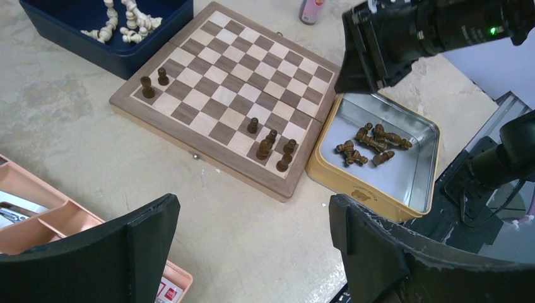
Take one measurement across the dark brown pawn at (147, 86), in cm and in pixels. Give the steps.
Real size ≈ 3.2 cm
Endpoints: (146, 76), (149, 98)
Size in pixels = sqrt((149 - 146)^2 + (98 - 76)^2) = 22 px
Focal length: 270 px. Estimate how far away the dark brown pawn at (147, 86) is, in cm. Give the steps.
Depth = focal length * real size / size in pixels = 270 * 3.2 / 22 = 39.3 cm
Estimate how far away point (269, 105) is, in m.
0.433
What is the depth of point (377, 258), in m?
0.088
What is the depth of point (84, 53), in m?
0.405
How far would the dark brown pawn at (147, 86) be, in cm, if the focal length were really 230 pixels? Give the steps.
Depth = focal length * real size / size in pixels = 230 * 3.2 / 22 = 33.5 cm
